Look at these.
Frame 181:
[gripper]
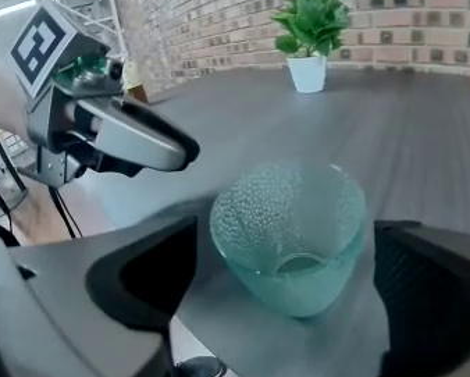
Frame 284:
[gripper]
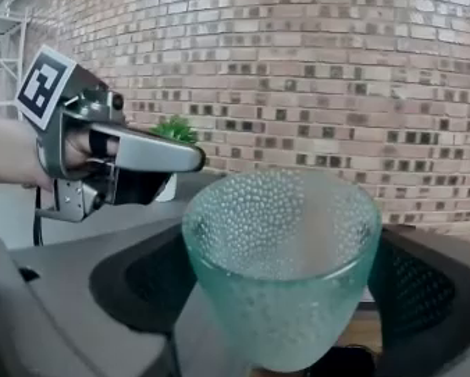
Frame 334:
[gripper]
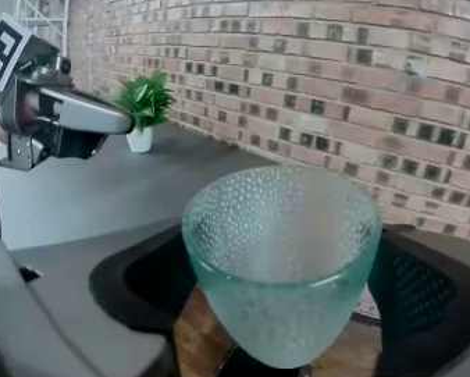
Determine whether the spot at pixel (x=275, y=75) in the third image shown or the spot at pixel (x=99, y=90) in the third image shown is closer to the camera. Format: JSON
{"result": "spot at pixel (x=275, y=75) in the third image shown"}
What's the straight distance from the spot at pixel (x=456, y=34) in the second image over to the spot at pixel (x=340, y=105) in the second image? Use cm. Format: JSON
{"result_cm": 58.9}
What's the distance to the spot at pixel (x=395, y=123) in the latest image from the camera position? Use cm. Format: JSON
{"result_cm": 46.3}
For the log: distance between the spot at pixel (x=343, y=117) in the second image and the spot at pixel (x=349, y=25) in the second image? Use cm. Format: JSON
{"result_cm": 36.3}
